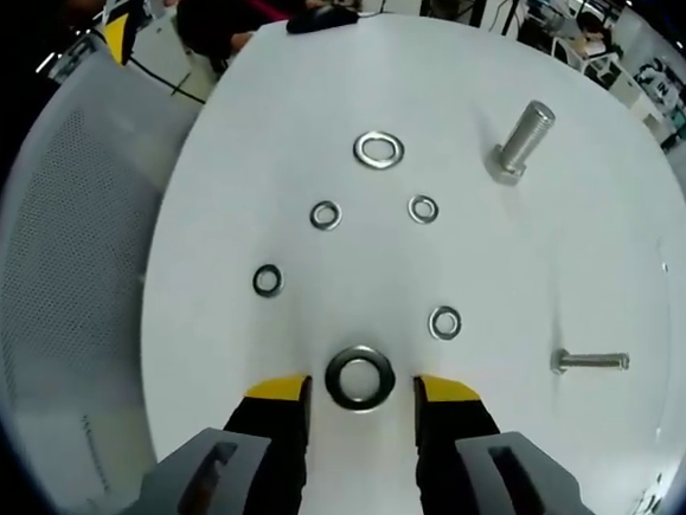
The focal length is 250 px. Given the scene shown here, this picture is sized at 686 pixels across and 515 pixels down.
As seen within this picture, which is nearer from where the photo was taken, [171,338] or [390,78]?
[171,338]

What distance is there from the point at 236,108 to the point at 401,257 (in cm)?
20.6

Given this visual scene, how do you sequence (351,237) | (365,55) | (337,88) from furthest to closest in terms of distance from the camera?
(365,55), (337,88), (351,237)

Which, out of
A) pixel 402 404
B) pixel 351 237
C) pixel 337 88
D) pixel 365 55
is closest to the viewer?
pixel 402 404

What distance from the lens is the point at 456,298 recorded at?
131 millimetres

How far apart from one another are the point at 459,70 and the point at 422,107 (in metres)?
0.109

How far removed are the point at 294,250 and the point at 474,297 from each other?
0.109m

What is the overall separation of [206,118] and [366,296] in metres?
0.228

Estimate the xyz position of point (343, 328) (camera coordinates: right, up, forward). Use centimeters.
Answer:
(0.0, -3.8, 13.0)

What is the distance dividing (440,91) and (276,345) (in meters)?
0.250

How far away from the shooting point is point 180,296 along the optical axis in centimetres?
14.1

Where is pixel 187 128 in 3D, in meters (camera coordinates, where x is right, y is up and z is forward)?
(-0.164, 0.138, 0.203)

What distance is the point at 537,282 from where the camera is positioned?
12.9cm

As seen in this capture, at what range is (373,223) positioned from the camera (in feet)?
0.485

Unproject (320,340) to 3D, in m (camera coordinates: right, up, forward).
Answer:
(-0.012, -0.044, 0.129)

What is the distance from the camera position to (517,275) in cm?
13.2

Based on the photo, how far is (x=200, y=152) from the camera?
0.593 ft

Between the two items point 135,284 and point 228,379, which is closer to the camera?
point 228,379

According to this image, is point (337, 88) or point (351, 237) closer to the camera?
point (351, 237)

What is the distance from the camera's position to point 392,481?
0.099 m

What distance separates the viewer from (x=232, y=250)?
0.487 feet

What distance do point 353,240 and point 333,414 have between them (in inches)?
3.88

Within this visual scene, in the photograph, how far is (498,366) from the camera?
0.381 ft
